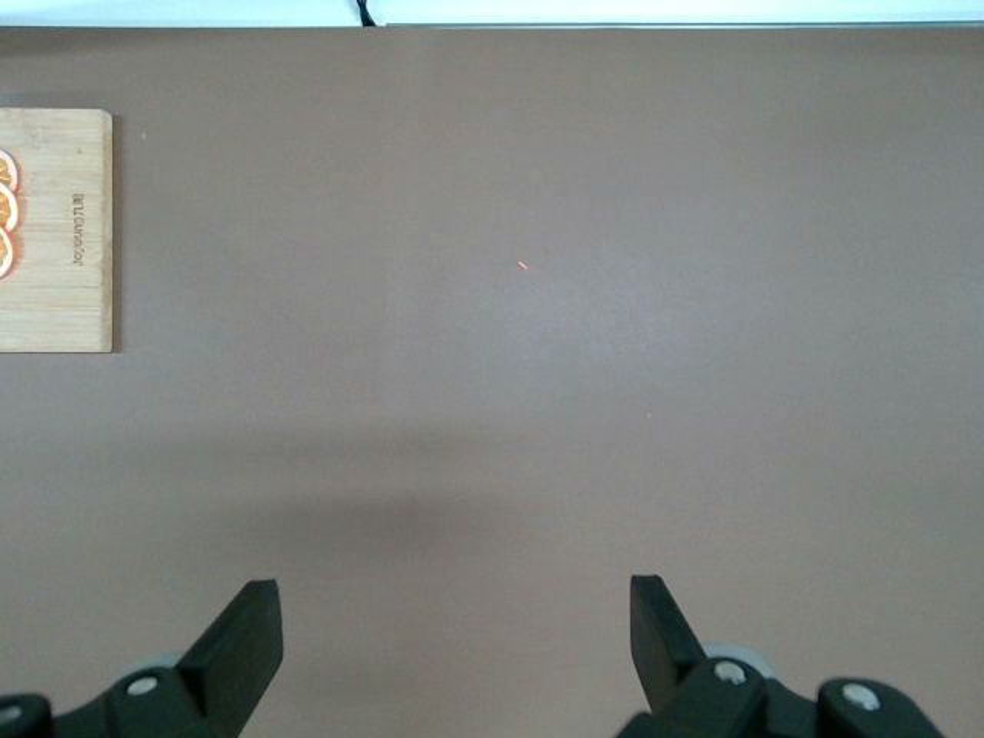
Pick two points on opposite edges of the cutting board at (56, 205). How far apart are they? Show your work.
True size ~ 23.6 cm
Edges: (56, 109), (56, 351)
Apparent size = 351 - 109 = 242 px
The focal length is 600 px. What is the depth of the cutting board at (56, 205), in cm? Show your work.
Distance = focal length * true size / apparent size = 600 * 23.6 / 242 = 58.5 cm
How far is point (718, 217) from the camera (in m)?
0.587
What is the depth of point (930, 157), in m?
0.584
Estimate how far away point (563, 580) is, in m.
0.593
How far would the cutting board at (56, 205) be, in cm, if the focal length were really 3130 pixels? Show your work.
Distance = focal length * true size / apparent size = 3130 * 23.6 / 242 = 305.2 cm
